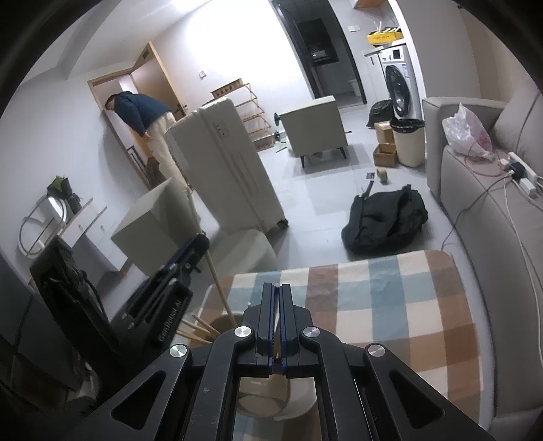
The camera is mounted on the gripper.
the pale utensil at column 274, row 390 camera distance - 0.19 m.
range to the surface at column 186, row 208 - 1.20 m.
the round wooden holder at column 222, row 323 range from camera - 0.22 m.
the surface at column 218, row 185 or the surface at column 205, row 91 in front - The surface at column 218, row 185.
the surface at column 297, row 92 distance from lens - 2.11 m.
the surface at column 121, row 357 z-depth - 0.09 m.
the surface at column 127, row 283 camera distance - 1.38 m.
